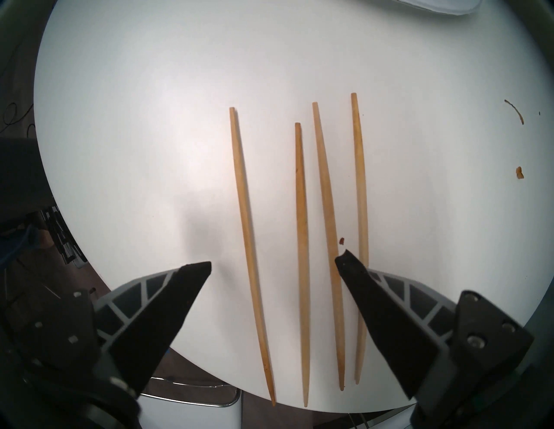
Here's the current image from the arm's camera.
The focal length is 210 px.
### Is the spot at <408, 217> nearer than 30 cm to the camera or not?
Yes.

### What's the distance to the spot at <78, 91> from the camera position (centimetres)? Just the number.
10.6

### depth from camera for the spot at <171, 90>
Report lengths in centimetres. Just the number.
11.5

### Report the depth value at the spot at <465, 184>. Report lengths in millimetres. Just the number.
147

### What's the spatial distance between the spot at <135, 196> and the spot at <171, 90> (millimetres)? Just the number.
67

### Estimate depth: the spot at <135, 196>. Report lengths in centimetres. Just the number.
12.3

